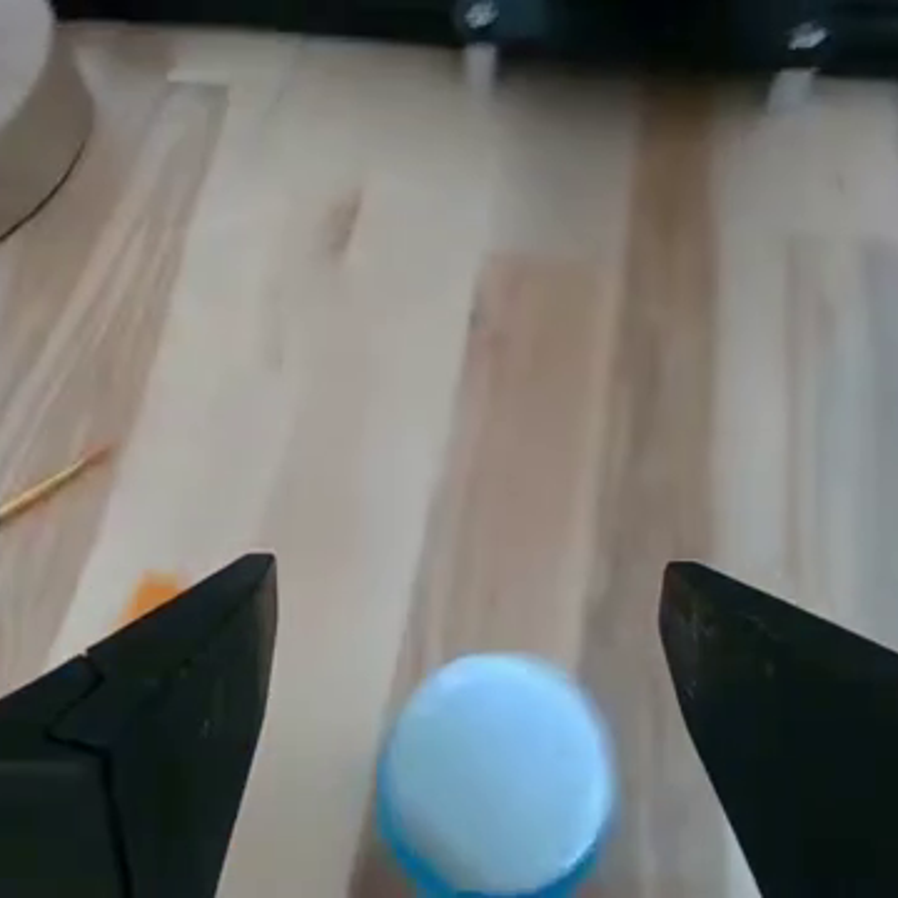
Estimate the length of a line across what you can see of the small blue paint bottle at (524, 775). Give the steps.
Actual size ~ 2.7 cm
Endpoints: (377, 775), (612, 775)
Size in pixels = 612 - 377 = 235 px
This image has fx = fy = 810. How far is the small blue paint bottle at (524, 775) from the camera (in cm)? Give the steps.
Distance = focal length * actual size / size in pixels = 810 * 2.7 / 235 = 9.3 cm
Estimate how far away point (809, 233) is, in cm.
25.4
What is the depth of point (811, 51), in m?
0.26
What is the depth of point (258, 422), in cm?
23.4
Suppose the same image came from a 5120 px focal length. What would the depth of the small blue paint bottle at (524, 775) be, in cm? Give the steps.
Distance = focal length * actual size / size in pixels = 5120 * 2.7 / 235 = 58.8 cm
